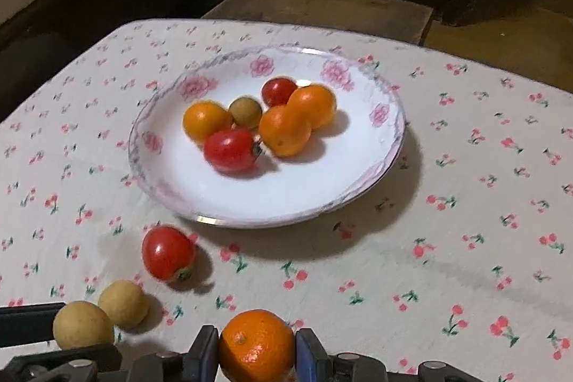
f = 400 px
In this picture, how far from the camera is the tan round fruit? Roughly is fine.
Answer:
0.21 m
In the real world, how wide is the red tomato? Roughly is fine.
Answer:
0.03 m
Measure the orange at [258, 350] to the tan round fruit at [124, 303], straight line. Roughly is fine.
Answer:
0.10 m
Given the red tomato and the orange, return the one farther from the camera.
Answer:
the red tomato
